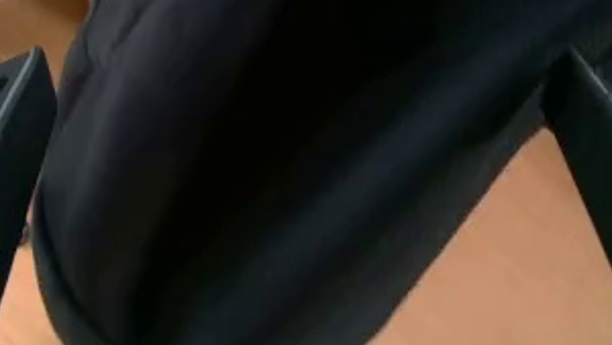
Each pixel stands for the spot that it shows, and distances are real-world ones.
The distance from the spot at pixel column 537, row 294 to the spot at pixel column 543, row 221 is 0.17 m.
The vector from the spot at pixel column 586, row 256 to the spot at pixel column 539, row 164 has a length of 0.22 m.
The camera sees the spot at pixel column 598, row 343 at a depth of 1.39 m.
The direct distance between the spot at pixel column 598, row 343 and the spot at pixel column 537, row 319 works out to 0.14 m.
